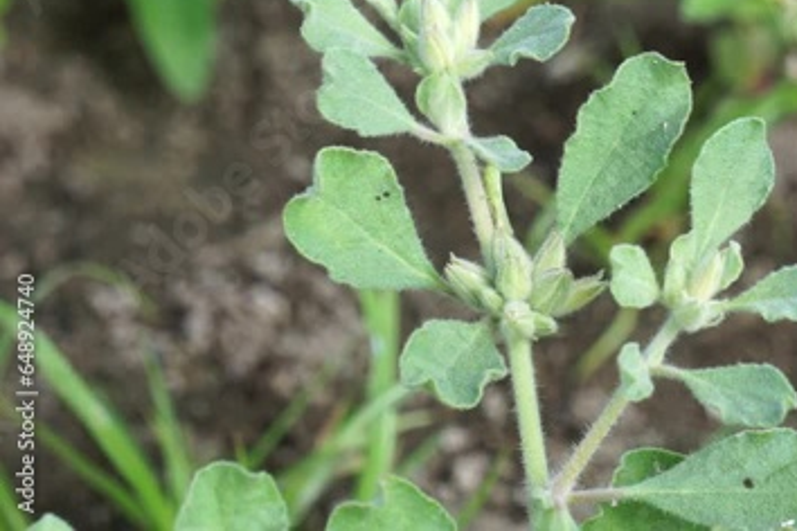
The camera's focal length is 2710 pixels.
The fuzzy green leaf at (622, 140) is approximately 0.011 m in width.
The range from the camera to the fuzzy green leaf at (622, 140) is 0.298 m.
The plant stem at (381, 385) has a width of 0.004 m.
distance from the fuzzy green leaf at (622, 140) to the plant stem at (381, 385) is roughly 0.137 m
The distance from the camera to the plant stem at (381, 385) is 0.426 m.
